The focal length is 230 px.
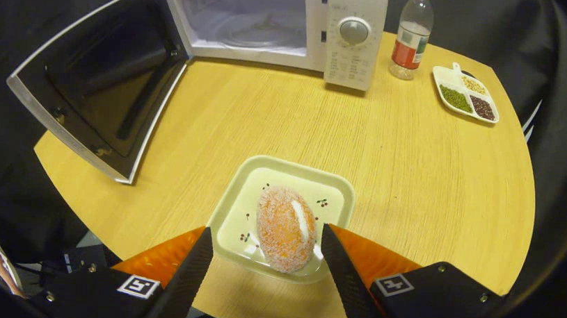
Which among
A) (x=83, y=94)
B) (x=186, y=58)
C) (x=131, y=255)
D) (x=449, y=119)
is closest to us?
(x=83, y=94)

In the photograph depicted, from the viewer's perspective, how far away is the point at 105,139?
0.21 meters

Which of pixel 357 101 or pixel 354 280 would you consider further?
pixel 357 101

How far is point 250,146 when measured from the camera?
0.30 metres

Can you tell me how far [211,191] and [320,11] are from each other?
33.0cm

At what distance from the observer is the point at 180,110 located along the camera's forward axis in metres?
0.35

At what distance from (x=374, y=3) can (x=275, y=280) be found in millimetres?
389

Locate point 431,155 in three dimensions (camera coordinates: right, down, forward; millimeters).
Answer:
(221, -1, 280)

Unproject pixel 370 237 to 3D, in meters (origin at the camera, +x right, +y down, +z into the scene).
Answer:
(0.100, 0.103, 0.228)

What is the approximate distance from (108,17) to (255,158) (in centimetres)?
31.5

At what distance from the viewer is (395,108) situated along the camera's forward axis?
33.4cm

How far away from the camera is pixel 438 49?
0.46m

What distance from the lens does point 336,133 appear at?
0.31 m

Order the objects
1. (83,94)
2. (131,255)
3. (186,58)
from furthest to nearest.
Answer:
(186,58) → (131,255) → (83,94)

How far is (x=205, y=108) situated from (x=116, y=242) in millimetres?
281

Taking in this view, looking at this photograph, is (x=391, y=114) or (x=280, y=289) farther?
(x=391, y=114)

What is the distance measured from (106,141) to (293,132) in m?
0.26

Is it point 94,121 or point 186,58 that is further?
point 186,58

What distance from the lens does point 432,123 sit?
1.023 feet

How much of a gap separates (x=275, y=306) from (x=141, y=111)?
0.35 m

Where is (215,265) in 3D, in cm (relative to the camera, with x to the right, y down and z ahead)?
(-7.3, 13.9, 21.8)

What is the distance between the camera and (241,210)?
10.03 inches

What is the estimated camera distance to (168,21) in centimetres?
31.4
